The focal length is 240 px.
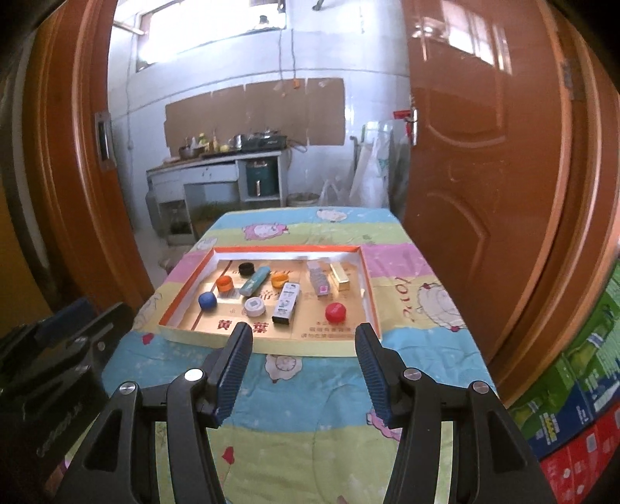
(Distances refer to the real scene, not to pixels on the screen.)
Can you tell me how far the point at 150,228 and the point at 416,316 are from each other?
3.03 m

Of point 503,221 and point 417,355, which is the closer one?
point 417,355

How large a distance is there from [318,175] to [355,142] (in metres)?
0.47

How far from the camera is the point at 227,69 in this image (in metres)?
1.59

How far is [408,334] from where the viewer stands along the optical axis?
0.981 ft

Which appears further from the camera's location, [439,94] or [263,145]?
[263,145]

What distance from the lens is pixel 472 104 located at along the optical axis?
1.483 feet

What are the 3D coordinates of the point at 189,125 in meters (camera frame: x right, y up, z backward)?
(-1.153, 1.398, -1.875)

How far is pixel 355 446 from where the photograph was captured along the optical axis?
0.18 meters

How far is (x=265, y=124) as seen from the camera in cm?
189.3

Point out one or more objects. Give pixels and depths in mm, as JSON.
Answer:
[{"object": "white box", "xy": [287, 302], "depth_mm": 347}, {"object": "white cap", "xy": [254, 307], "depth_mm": 339}, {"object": "red cap", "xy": [335, 312], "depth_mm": 327}, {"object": "blue cap", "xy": [206, 301], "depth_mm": 353}]

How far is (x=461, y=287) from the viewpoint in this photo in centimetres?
66.8

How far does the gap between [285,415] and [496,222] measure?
2.108ft

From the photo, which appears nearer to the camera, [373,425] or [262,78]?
[373,425]

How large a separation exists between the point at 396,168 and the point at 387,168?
136 millimetres

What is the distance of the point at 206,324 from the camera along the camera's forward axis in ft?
1.08

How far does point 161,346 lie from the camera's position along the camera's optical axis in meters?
0.29

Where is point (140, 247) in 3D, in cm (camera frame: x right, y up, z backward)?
(-173.7, 19.6, -208.6)
